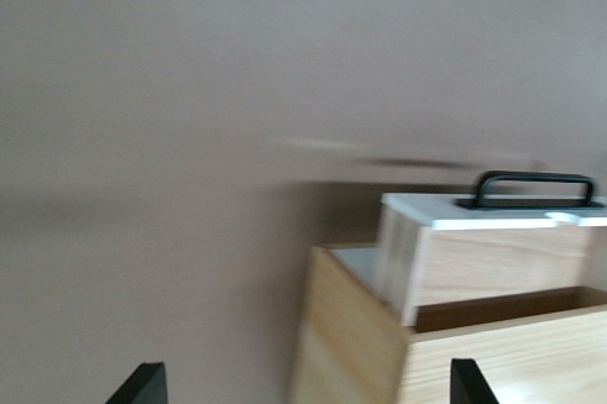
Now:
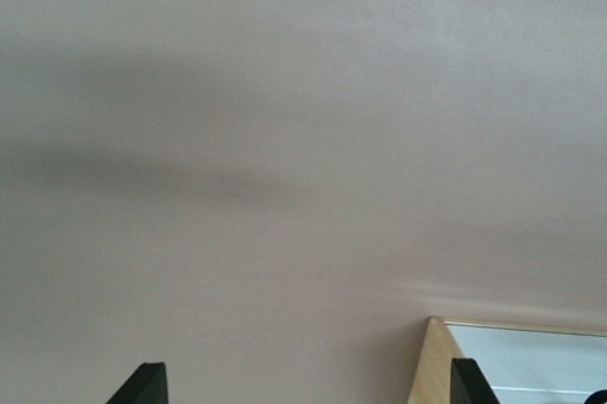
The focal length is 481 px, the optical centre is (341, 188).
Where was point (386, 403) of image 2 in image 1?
[280, 335]
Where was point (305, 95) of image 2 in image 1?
[171, 30]
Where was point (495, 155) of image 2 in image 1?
[355, 85]
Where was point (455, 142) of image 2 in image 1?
[320, 75]
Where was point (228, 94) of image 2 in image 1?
[85, 30]
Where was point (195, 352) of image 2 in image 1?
[76, 317]
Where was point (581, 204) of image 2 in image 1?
[430, 127]
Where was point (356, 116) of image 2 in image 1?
[225, 51]
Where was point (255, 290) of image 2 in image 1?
[136, 241]
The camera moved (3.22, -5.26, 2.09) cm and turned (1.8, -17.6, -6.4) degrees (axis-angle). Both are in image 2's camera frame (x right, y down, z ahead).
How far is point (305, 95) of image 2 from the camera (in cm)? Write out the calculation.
In image 1: (171, 30)
Lens distortion: small
With the camera's turn undone = (171, 30) rotated by (-1.8, 17.6, 6.4) degrees = (342, 45)
Shift in y = 45 - 95 = -50 px
Pixels from centre = 45 - 188 = -143 px
Depth = (focal length * move down - pixels from centre * move ahead) / shift = (481 * (-5.26) - (-143) * 2.09) / (-50) = (-2530.06 - (-298.87)) / (-50) = -2231.19 / (-50) = 44.6 cm
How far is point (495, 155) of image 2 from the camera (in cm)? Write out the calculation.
In image 1: (355, 85)
Lens distortion: small
With the camera's turn undone = (355, 85) rotated by (-1.8, 17.6, 6.4) degrees = (520, 106)
Shift in y = 106 - 155 = -49 px
Pixels from centre = 106 - 188 = -82 px
Depth = (focal length * move down - pixels from centre * move ahead) / shift = (481 * (-5.26) - (-82) * 2.09) / (-49) = (-2530.06 - (-171.38)) / (-49) = -2358.68 / (-49) = 48.1 cm
